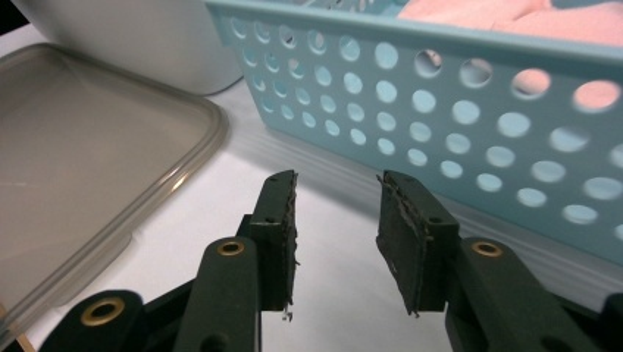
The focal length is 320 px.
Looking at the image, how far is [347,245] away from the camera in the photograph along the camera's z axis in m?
0.14

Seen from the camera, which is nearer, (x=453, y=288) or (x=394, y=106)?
(x=453, y=288)

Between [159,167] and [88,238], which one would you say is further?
[159,167]

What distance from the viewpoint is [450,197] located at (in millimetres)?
146

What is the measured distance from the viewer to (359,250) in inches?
5.58

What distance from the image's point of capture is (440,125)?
0.394ft

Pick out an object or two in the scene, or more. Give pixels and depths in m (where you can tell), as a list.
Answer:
- clear lid [88, 154]
- blue perforated basket [454, 132]: 0.119 m

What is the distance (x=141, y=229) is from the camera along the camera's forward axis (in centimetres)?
16.7

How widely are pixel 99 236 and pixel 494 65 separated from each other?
18.9 cm

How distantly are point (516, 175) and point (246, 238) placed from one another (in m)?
0.10

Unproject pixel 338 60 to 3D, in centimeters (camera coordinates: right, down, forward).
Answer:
(1.1, -4.6, 12.7)

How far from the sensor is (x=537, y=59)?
8.3cm

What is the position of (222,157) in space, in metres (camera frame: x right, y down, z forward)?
(-0.053, -0.012, 0.194)

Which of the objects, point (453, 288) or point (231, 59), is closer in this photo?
point (453, 288)

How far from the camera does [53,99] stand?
273 mm

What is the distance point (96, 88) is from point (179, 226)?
19.0cm

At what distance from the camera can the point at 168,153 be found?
20.4 centimetres
